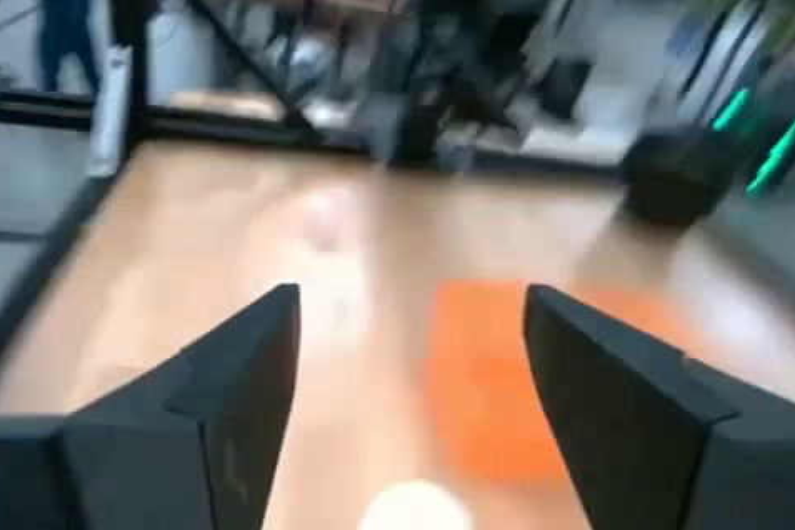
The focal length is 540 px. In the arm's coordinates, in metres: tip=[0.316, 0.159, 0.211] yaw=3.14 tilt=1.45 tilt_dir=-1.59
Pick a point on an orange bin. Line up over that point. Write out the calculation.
Orange bin: at (507, 374)
Where the gripper would land: below the picture
Gap right in the picture ≈ 0.144 m
Gap up in the picture ≈ 0.244 m
Picture right, in the arm's axes = (cos(yaw), sin(yaw)) = (cos(3.14), sin(3.14)) = (-1.000, 0.002)
Picture up, in the arm's axes = (-sin(yaw), cos(yaw)) = (-0.002, -1.000)
Move = gap right · picture right + gap up · picture up = 0.144 · (-1.000, 0.002) + 0.244 · (-0.002, -1.000) = (-0.144, -0.244) m
Target = tip + move = (0.316, 0.159) + (-0.144, -0.244) = (0.172, -0.085) m
Distance to move = √((-0.144)² + (-0.244)²) = 0.283 m
Lined up already (within 0.02 m)? 0.283 ≥ 0.02, so no
